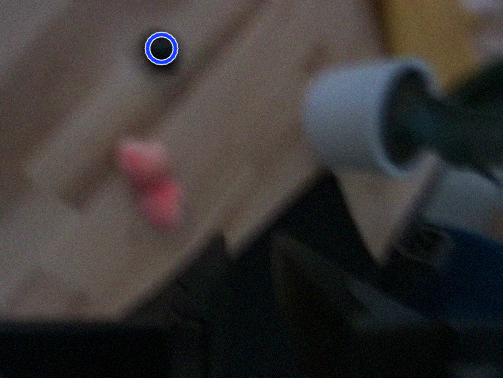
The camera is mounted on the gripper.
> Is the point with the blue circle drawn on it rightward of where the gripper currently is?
no
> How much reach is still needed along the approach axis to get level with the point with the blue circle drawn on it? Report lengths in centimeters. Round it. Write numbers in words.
thirteen centimetres
